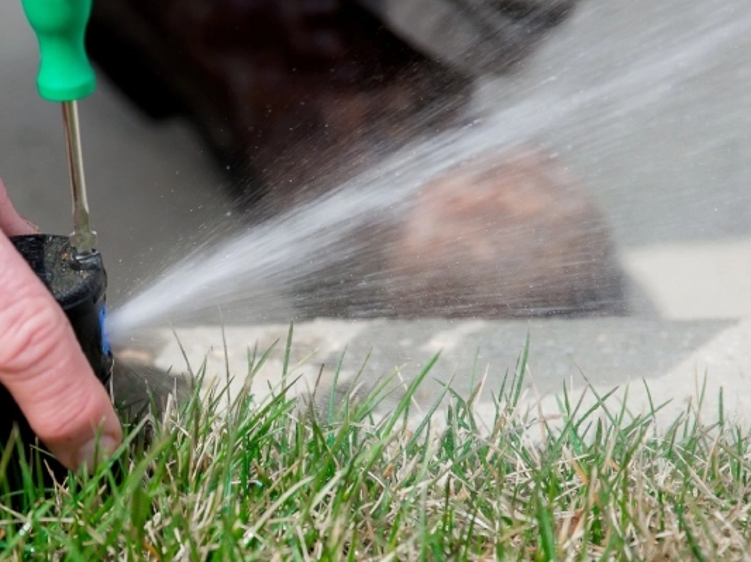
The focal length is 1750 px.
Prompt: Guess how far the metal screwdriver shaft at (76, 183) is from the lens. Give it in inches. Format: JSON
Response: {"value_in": 18.7}

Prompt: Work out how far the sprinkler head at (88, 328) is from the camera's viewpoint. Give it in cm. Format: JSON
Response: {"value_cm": 47.0}

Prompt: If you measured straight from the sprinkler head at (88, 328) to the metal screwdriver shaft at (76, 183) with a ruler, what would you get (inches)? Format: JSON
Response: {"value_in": 1.6}

